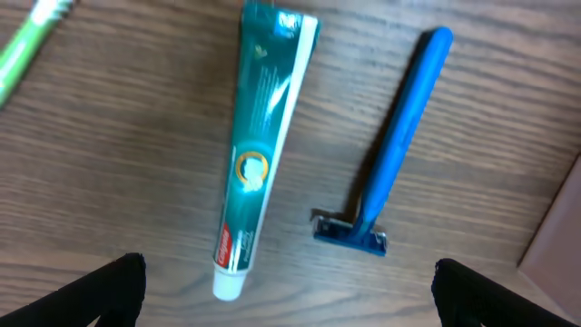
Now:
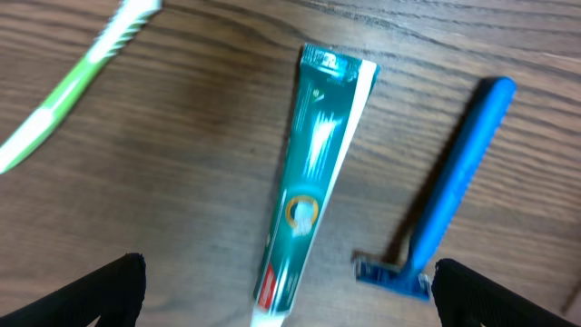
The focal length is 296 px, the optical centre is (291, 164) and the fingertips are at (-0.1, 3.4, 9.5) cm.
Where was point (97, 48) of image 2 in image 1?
[40, 8]
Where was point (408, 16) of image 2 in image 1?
out of view
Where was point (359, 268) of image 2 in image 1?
[317, 227]
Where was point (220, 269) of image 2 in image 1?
[183, 232]
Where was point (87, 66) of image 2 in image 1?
[32, 28]
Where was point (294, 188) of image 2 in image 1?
[242, 145]
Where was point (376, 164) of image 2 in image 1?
[326, 122]
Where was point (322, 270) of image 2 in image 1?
[283, 231]
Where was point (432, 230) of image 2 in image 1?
[380, 184]
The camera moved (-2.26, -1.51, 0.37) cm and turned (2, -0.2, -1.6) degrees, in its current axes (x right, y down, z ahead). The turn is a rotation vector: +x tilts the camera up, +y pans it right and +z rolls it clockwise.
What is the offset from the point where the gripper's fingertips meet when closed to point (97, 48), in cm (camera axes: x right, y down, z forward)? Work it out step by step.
In image 1: (40, 8)
Lens distortion: small
With the camera's turn undone = (40, 8) rotated by (-2, 0.2, 1.6) degrees = (50, 15)
Parallax in x = 50 − 97 = -47 px
Pixels from centre = 50 − 291 = -241 px
Depth = (focal length × move right − pixels from centre × move ahead) / parallax = (296 × (-2.26) − (-241) × 0.37) / (-47) = (-668.96 − (-89.17)) / (-47) = -579.79 / (-47) = 12.3 cm
Right of the camera ≈ -8.2 cm
Down from the camera ≈ -4.9 cm
Offset = (right, down, depth) − fingertips = (-8.2, -4.9, 12.3) − (-0.1, 3.4, 9.5) = (-8.1, -8.3, 2.8) cm
Would closing now pinch that exact spot? no
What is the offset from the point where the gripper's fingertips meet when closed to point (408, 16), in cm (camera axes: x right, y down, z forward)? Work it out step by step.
In image 1: out of view, so can't triangulate
Depth by eye ≈ 12.2 cm
Right of the camera = (x − centre x) × depth / focal length = (408 − 291) × 12.2 / 296 = 4.8 cm
Down from the camera = (y − centre y) × depth / focal length = (16 − 164) × 12.2 / 296 = -6.1 cm
Offset = (right, down, depth) − fingertips = (4.8, -6.1, 12.2) − (-0.1, 3.4, 9.5) = (4.9, -9.5, 2.7) cm
Would closing now pinch that exact spot? no
